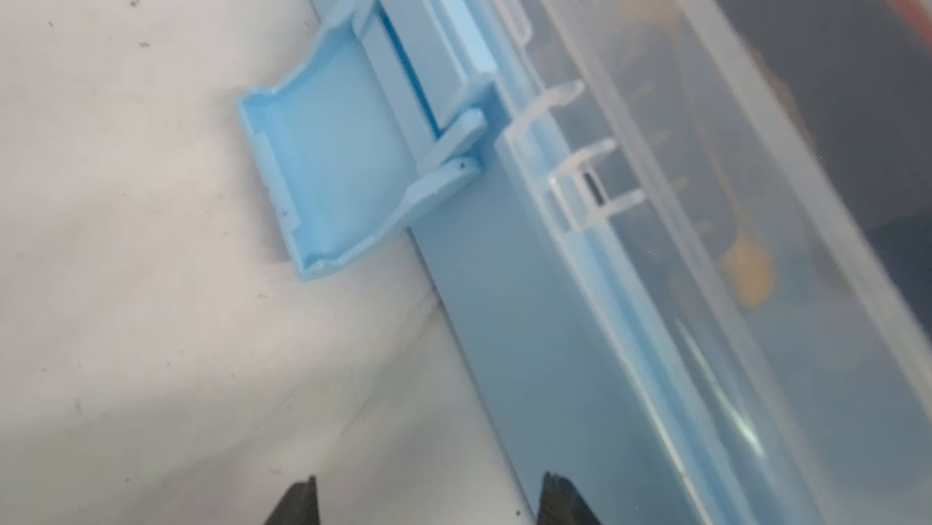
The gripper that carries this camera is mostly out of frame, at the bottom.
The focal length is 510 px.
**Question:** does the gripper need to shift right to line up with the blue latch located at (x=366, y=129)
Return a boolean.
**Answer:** False

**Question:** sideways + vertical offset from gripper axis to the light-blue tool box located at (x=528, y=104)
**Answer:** 20 millimeters to the right; 62 millimeters up.

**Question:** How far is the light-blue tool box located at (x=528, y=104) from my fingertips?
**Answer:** 75 millimeters.

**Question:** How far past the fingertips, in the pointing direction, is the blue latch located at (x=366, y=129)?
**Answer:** 64 millimeters.

